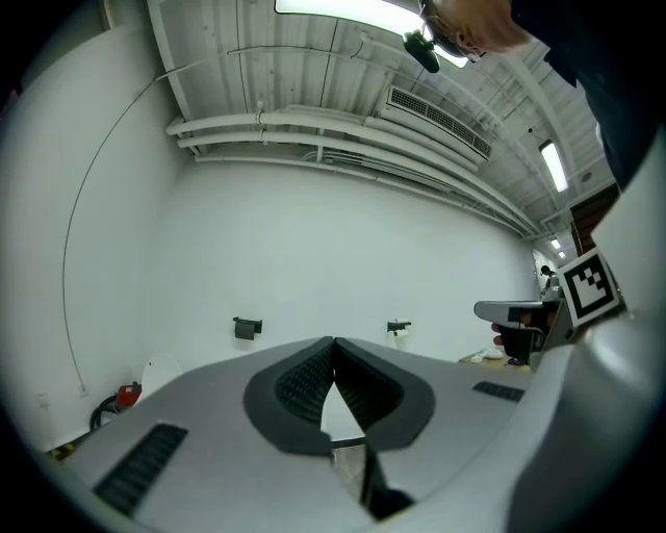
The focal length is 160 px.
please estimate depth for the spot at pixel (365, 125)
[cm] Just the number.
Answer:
101.5
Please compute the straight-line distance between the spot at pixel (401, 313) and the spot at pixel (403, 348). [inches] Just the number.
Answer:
11.4
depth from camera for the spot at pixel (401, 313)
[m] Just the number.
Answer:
1.203
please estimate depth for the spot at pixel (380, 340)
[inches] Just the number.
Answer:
43.9
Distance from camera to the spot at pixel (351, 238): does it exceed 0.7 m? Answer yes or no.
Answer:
Yes.
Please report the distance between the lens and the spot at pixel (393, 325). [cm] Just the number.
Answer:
111.1
